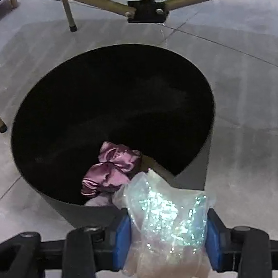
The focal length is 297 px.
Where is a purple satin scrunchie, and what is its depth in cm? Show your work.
Pixel: (113, 167)
Edges: (97, 196), (126, 146)
Span in pixels = √((126 - 97)² + (196 - 146)²) = 58 px
True span ≈ 9.4 cm
Depth = focal length × true span / span in pixels = 297 × 9.4 / 58 = 48.1 cm
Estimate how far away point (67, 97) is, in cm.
37.7
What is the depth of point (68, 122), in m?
0.40
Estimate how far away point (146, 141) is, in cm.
49.1
